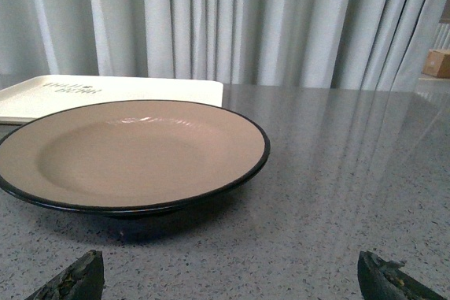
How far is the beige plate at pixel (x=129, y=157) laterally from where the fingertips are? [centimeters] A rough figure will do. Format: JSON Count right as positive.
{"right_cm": -7}

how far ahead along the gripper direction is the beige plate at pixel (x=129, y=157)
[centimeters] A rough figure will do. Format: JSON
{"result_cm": 20}

